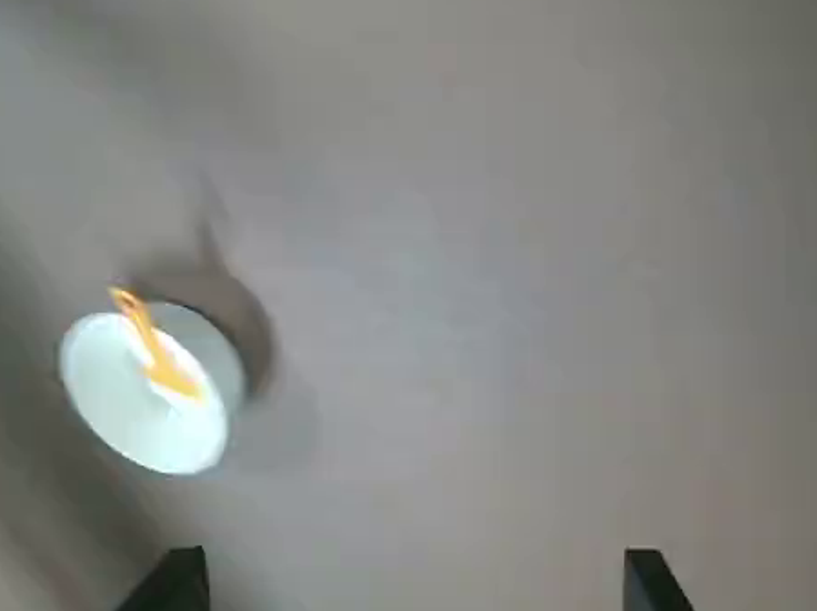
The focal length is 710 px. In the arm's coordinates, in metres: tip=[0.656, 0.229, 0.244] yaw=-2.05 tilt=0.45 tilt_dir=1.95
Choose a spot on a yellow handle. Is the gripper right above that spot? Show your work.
Yellow handle: at (162, 370)
Where the gripper would land: (582, 222)
Error right in the picture ≈ -0.262 m
Error up in the picture ≈ -0.118 m
Picture right, in the arm's axes = (cos(yaw), sin(yaw)) = (cos(-2.05), sin(-2.05)) = (-0.461, -0.887)
Picture up, in the arm's axes = (-sin(yaw), cos(yaw)) = (0.887, -0.461)
Move = error right × picture right + error up × picture up = -0.262 × (-0.461, -0.887) + (-0.118) × (0.887, -0.461) = (0.016, 0.287) m
New position = tip + move = (0.656, 0.229) + (0.016, 0.287) = (0.672, 0.516) m
Distance to move = √(0.016² + 0.287²) = 0.287 m
Lined up (within 0.02 m)? 0.287 ≥ 0.02, so no
